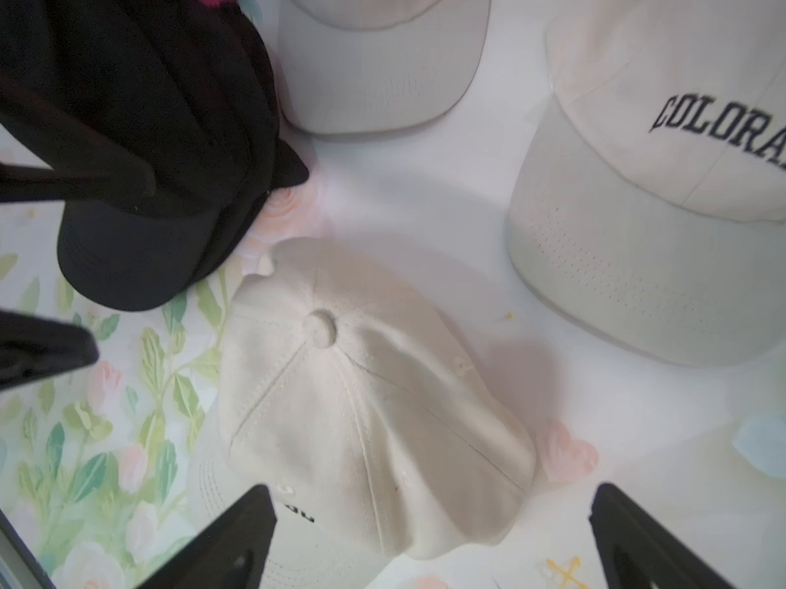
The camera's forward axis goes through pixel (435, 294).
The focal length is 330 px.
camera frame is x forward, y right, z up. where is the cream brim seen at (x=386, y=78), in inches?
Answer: (10.3, -1.4, 6.7)
